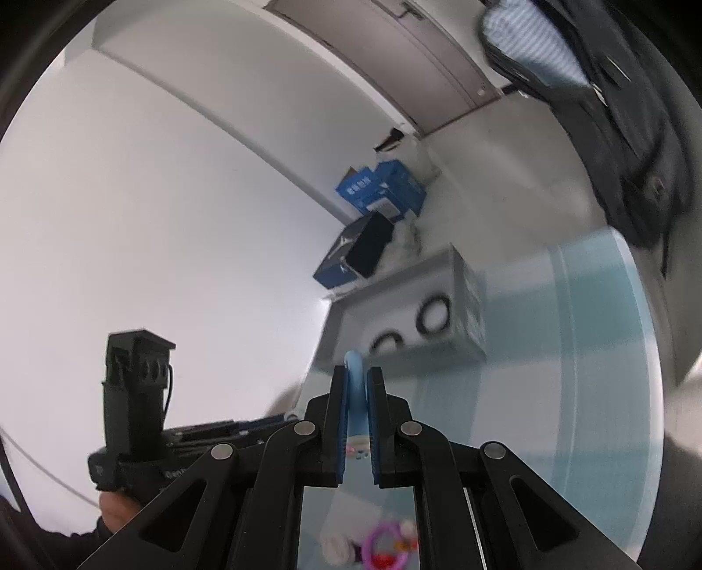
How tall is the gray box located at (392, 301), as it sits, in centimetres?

6.2

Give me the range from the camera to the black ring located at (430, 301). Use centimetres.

29.8

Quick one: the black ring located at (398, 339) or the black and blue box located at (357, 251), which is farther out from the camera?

black and blue box

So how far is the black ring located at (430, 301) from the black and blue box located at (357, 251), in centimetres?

78.6

